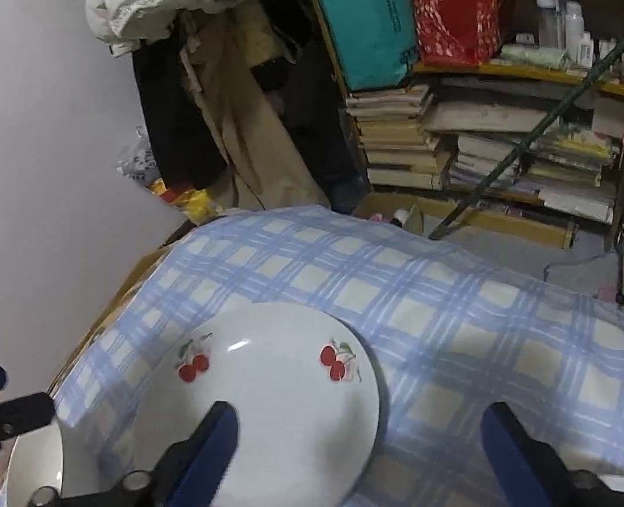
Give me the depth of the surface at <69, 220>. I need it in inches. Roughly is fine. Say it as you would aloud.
Thirty-seven inches
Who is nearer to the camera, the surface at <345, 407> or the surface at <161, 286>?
The surface at <345, 407>
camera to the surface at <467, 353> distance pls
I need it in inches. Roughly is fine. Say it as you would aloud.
Nine inches
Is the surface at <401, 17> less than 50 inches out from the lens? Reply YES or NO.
YES
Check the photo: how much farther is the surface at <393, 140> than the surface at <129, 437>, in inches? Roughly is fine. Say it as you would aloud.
Twenty-three inches
